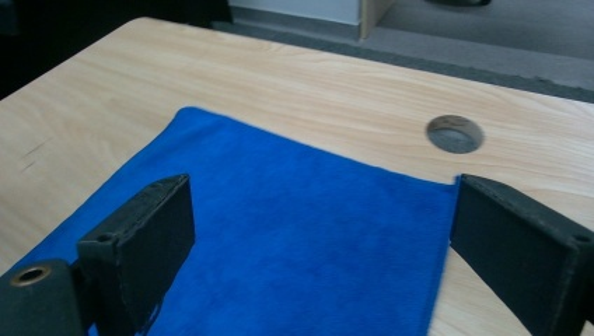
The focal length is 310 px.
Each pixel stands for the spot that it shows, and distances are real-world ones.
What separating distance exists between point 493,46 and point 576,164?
1328mm

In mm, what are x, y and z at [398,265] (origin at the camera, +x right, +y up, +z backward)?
(71, -68, -210)

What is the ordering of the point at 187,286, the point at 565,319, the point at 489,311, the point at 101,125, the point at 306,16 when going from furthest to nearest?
1. the point at 306,16
2. the point at 101,125
3. the point at 187,286
4. the point at 489,311
5. the point at 565,319

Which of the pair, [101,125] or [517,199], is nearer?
[517,199]

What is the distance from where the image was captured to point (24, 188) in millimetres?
306

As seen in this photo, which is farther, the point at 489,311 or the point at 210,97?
the point at 210,97

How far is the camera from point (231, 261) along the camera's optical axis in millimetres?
229

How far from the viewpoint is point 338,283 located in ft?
0.68

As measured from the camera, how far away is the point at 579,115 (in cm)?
27.6

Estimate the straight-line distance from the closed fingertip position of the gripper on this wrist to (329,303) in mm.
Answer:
123

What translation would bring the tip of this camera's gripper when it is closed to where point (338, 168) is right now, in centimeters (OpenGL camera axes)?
(2.8, 0.6, -15.8)

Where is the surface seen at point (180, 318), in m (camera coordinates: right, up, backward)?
(-0.080, -0.103, -0.207)

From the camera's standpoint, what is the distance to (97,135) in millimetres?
344

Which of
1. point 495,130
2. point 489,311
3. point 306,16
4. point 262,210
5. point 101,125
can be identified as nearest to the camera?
point 489,311

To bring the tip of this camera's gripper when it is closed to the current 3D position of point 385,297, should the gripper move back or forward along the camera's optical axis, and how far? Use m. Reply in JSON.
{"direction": "forward", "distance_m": 0.086}

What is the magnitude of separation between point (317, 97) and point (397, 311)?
8.90 inches

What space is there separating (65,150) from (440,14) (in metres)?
1.70

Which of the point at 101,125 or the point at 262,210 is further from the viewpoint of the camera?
the point at 101,125

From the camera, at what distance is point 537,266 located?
0.213ft

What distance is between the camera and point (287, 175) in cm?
27.2

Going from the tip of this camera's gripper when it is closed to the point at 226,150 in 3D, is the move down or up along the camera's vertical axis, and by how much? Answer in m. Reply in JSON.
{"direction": "up", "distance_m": 0.023}

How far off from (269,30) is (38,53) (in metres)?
1.03

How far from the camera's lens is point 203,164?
29.3 centimetres

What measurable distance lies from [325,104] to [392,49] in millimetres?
1226

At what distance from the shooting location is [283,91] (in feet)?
1.15

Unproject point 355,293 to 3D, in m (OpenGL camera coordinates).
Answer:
(0.039, -0.084, -0.203)
